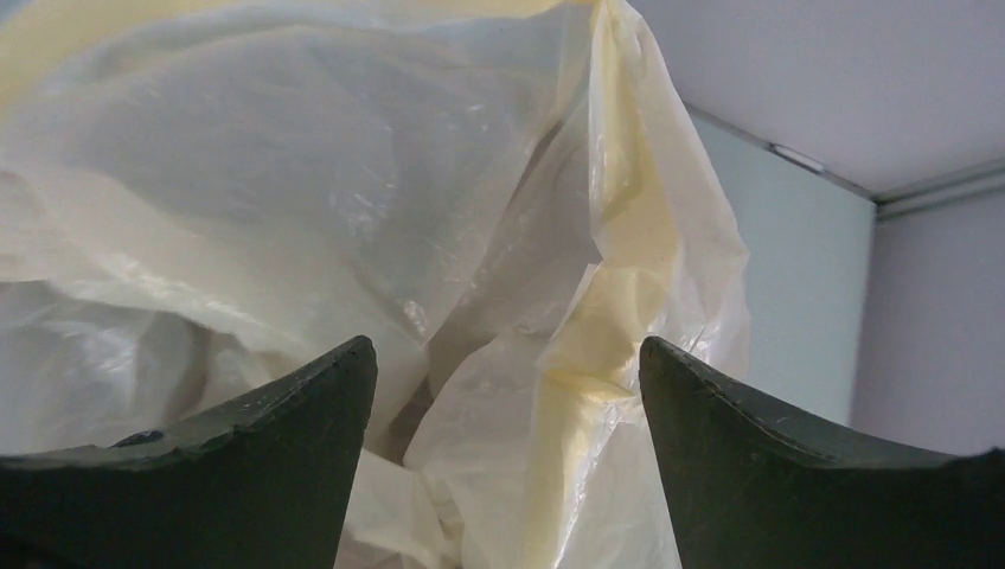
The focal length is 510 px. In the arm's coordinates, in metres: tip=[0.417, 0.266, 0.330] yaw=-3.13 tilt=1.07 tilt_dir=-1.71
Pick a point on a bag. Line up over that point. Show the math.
Bag: at (308, 172)
Spot straight below the gripper: (452, 350)
Offset right in the picture ≈ -0.059 m
Offset up in the picture ≈ 0.058 m
Picture right, in the arm's axes = (cos(yaw), sin(yaw)) = (cos(-3.13), sin(-3.13)) = (-1.000, -0.012)
Picture up, in the arm's axes = (-sin(yaw), cos(yaw)) = (0.012, -1.000)
Move = offset right × picture right + offset up × picture up = -0.059 × (-1.000, -0.012) + 0.058 × (0.012, -1.000) = (0.060, -0.057) m
Target = tip + move = (0.417, 0.266) + (0.060, -0.057) = (0.477, 0.209) m
Distance to move = √(0.060² + (-0.057)²) = 0.083 m
Already lined up (within 0.02 m)? 0.083 ≥ 0.02, so no
